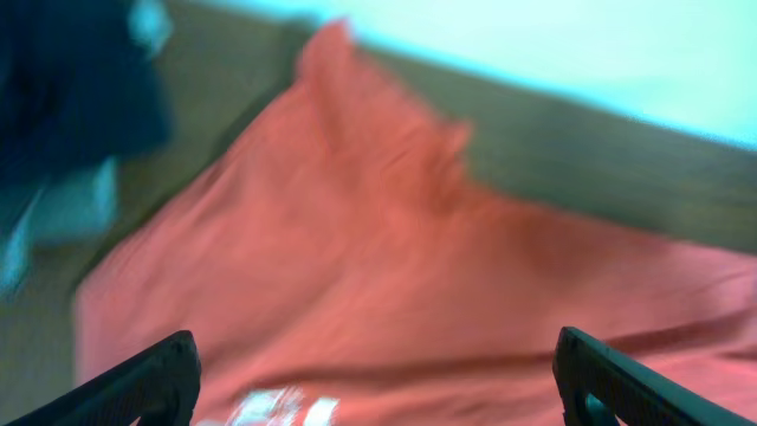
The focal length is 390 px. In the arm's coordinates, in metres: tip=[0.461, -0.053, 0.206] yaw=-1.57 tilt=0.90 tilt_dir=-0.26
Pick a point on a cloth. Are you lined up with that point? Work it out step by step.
Cloth: at (374, 288)
Going straight down, the gripper lands at: (284, 367)
Error right in the image ≈ 0.067 m
Error up in the image ≈ 0.062 m
Image right, in the arm's axes = (cos(yaw), sin(yaw)) = (cos(-1.57), sin(-1.57)) = (0.001, -1.000)
Image up, in the arm's axes = (-sin(yaw), cos(yaw)) = (1.000, 0.001)
Move = error right * image right + error up * image up = 0.067 * (0.001, -1.000) + 0.062 * (1.000, 0.001) = (0.062, -0.067) m
New position = tip + move = (0.461, -0.053) + (0.062, -0.067) = (0.523, -0.120) m
Distance to move = sqrt(0.062^2 + (-0.067)^2) = 0.091 m
Lined up (within 0.02 m)? 0.091 >= 0.02, so no
